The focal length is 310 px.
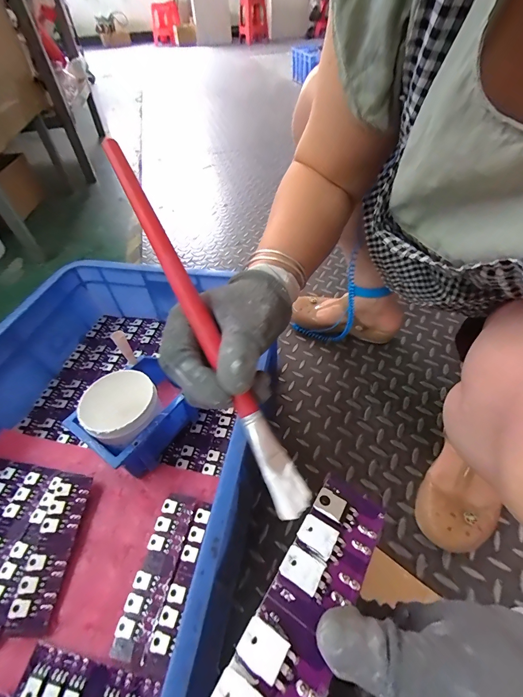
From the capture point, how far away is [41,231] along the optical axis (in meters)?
1.026

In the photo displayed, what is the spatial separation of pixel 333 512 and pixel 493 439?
4.23 inches

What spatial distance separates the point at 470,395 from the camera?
216mm

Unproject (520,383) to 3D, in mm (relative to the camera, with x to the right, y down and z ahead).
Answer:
(148, 20, 177)

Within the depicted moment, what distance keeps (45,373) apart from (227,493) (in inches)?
17.30

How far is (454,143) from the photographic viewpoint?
0.557ft

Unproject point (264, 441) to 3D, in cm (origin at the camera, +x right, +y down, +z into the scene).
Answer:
(0.2, 5.7, 18.9)

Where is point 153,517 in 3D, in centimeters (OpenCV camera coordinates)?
(-14.0, 21.9, 40.1)

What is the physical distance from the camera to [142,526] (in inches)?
15.54

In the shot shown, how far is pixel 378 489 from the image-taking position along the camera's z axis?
0.481 metres

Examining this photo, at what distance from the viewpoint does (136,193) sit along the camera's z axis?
0.699 ft

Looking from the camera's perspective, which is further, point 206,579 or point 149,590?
point 149,590

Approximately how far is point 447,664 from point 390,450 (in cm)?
41.8

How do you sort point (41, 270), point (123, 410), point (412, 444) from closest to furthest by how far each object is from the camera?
1. point (123, 410)
2. point (412, 444)
3. point (41, 270)

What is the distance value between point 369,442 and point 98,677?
0.447 metres

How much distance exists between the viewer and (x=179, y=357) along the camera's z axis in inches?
7.36

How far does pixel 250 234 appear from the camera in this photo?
100.3 cm

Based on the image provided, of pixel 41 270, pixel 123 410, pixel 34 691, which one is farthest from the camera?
pixel 41 270

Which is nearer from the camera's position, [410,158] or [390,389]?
[410,158]

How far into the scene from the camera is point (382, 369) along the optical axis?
638mm

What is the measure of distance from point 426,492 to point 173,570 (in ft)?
1.163

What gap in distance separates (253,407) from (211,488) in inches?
11.39

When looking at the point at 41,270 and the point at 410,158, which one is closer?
the point at 410,158
